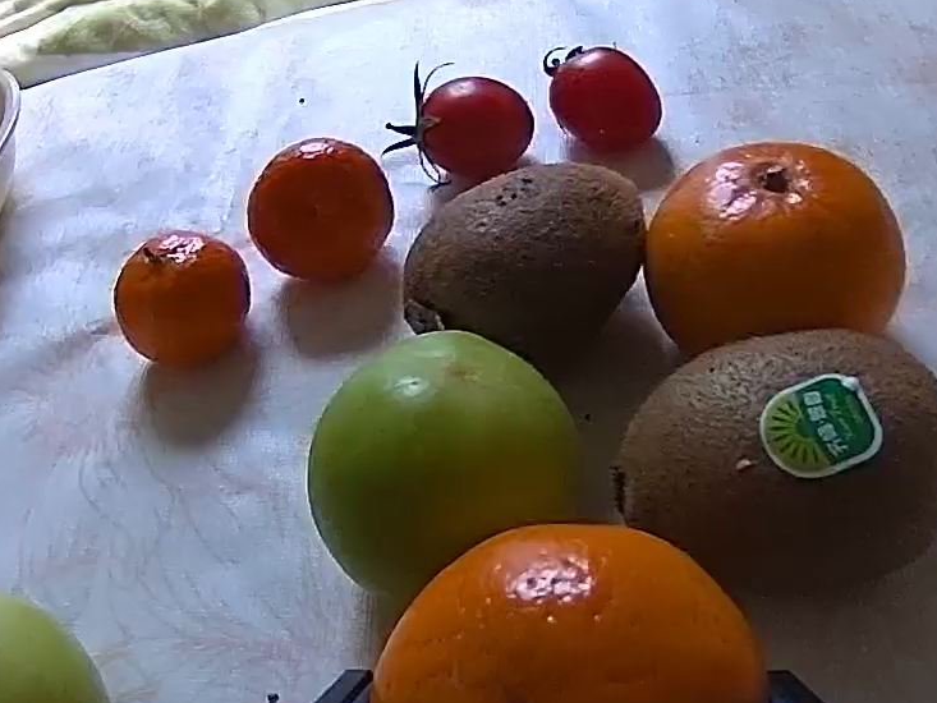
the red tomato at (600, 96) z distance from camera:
266 mm
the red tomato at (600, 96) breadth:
32 mm
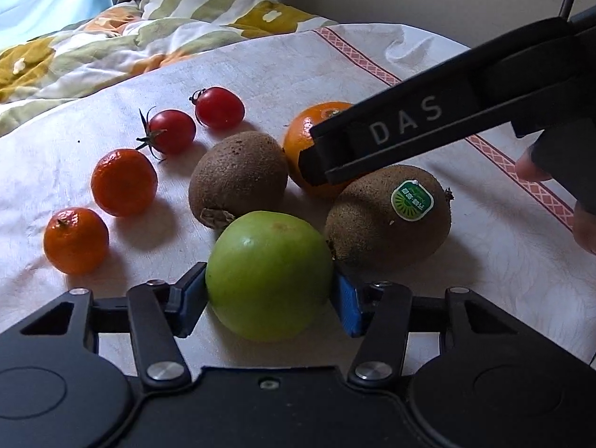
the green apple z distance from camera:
116 mm
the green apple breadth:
46 mm
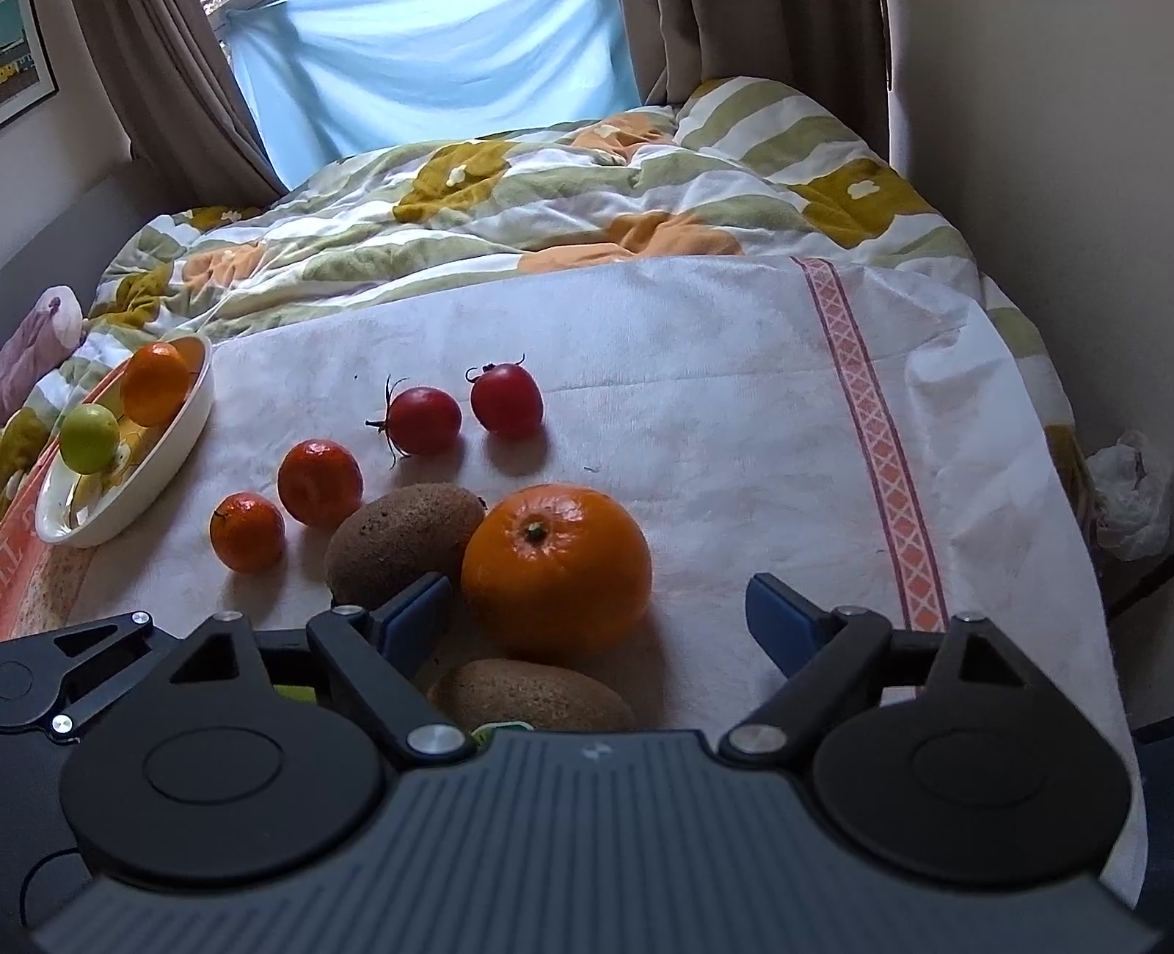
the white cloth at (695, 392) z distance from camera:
241 mm
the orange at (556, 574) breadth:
56 mm
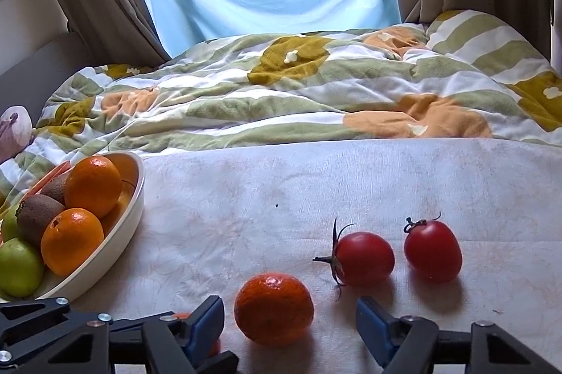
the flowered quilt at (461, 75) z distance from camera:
604 mm
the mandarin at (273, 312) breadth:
37 mm
